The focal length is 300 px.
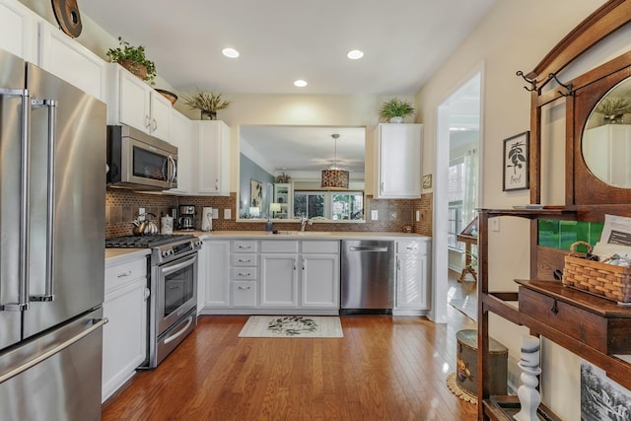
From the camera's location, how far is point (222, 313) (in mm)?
3459

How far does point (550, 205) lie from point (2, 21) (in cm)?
293

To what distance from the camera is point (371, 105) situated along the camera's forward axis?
3.96m

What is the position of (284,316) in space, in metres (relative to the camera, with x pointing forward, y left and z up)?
(3.40, 0.35, -1.20)

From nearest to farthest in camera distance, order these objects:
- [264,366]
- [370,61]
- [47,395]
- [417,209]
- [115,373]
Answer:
[47,395], [115,373], [264,366], [370,61], [417,209]

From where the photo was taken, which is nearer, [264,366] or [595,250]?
[595,250]

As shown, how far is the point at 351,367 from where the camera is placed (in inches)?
92.4

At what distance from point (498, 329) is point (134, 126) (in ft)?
10.5

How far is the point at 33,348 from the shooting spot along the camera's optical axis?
1.18 metres

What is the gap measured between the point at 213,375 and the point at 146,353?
54 centimetres

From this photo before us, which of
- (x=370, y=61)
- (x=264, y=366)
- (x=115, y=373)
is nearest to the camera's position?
(x=115, y=373)

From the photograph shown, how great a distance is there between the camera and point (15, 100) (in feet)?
3.50

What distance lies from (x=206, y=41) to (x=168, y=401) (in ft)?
9.32

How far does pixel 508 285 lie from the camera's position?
2016mm

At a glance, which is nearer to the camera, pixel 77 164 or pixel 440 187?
pixel 77 164

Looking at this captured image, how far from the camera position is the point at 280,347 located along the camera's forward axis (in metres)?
2.66

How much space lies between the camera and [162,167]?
274 cm

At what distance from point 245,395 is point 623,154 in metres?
2.35

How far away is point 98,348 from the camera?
1535mm

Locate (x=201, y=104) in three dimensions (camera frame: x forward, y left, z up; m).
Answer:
(3.79, 1.43, 1.33)

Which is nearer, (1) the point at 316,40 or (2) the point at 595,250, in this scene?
(2) the point at 595,250

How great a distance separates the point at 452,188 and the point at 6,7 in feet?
21.4

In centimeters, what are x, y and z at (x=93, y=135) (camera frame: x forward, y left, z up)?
(149, 109, 37)
